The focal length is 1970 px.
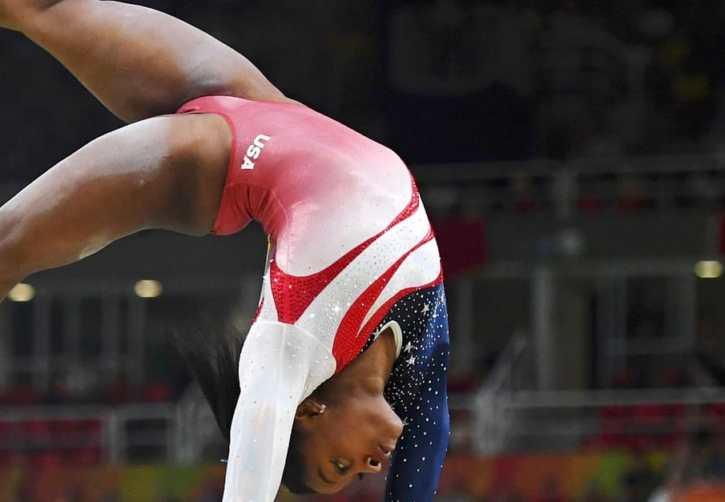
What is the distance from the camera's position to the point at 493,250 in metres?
22.0

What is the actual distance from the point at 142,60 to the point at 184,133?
16.5 inches

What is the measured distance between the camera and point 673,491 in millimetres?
17549

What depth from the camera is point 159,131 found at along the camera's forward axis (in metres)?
5.05

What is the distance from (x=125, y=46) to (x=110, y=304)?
20001 mm

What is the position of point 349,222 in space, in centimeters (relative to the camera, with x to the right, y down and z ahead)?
(-3, -7, 491)

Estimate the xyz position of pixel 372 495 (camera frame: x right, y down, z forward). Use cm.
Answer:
(10, 225, 1802)

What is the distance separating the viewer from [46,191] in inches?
191

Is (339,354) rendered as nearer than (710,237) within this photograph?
Yes

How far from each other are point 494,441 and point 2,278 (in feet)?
50.5

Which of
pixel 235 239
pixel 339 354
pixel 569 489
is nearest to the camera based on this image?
pixel 339 354

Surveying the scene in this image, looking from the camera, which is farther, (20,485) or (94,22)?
(20,485)

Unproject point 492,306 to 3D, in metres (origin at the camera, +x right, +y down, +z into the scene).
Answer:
(1.57, 0.67, 23.97)

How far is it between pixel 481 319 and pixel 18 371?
6.05 metres

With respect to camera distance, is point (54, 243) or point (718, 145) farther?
point (718, 145)

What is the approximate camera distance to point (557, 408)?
2133 cm

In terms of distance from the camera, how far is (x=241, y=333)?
555 cm

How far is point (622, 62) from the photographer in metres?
23.8

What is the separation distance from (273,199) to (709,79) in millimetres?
18532

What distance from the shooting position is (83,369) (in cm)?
2497

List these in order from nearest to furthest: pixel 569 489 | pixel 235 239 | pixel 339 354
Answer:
pixel 339 354 → pixel 569 489 → pixel 235 239

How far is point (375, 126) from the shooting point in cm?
2401

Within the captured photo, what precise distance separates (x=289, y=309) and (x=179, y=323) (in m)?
1.09
